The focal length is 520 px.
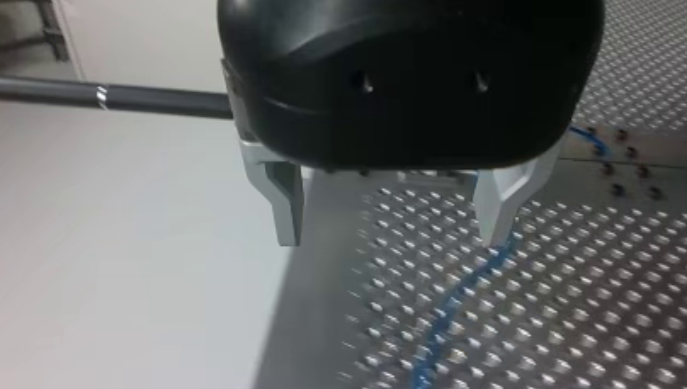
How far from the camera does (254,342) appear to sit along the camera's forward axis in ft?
0.998

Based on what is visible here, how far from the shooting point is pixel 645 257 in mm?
371

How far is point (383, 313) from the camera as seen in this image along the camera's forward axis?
0.321 meters

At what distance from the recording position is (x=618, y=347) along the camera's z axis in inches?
12.19

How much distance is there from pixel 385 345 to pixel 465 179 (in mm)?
183

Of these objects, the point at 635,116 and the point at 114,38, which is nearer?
the point at 635,116

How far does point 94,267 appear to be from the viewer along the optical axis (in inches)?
13.65

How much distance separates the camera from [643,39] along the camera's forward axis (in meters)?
0.682

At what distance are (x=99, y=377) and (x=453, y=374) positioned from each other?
19.4cm

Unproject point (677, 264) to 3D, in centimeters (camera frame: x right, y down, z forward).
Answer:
(23.7, 5.0, 36.2)

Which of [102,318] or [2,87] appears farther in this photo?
[2,87]

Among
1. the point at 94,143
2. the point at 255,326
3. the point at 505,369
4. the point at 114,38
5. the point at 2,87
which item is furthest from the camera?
the point at 114,38

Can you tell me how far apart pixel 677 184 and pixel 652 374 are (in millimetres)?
213

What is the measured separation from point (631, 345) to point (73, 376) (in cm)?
32.1

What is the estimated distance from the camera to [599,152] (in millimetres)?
470

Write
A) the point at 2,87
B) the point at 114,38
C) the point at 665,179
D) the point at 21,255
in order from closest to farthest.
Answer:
the point at 21,255
the point at 665,179
the point at 2,87
the point at 114,38

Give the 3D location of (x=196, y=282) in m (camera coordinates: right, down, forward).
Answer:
(-0.096, 0.058, 0.339)

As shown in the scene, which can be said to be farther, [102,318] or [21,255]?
[21,255]

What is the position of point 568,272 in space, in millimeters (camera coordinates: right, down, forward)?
(157, 54, 356)

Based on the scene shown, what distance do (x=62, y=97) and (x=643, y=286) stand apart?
576 mm

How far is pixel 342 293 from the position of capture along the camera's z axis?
1.090ft

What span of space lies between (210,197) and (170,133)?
0.386ft

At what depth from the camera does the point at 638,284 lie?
347 mm
